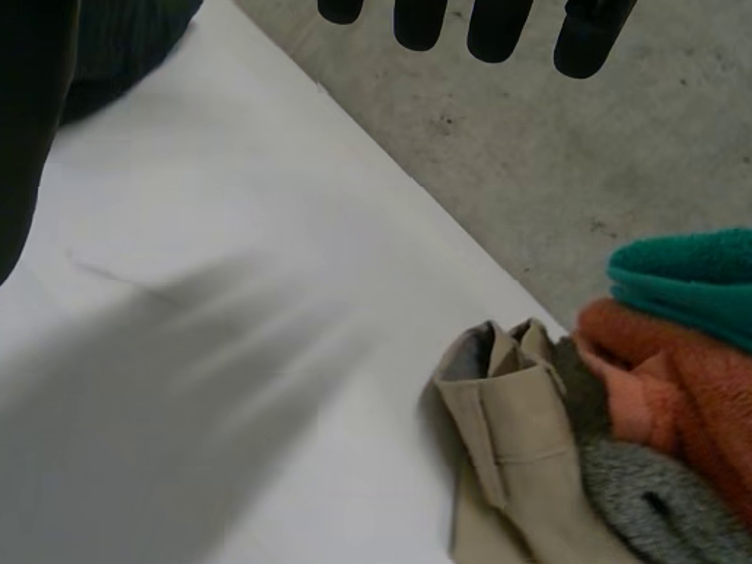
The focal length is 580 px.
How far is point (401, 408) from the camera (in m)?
0.309
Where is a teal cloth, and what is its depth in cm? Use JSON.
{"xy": [711, 286], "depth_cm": 23.7}
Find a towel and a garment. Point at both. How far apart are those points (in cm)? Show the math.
Towel: at (656, 503), depth ~ 22.5 cm
Garment: at (691, 398), depth ~ 22.7 cm
Difference across the image ~ 4.4 cm
Depth difference = 22.7 - 22.5 = 0.2 cm
Distance = sqrt(difference across the image**2 + depth difference**2) = sqrt(4.4**2 + 0.2**2) = 4.4 cm
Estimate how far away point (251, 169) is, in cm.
40.1
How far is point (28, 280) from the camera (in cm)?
20.9
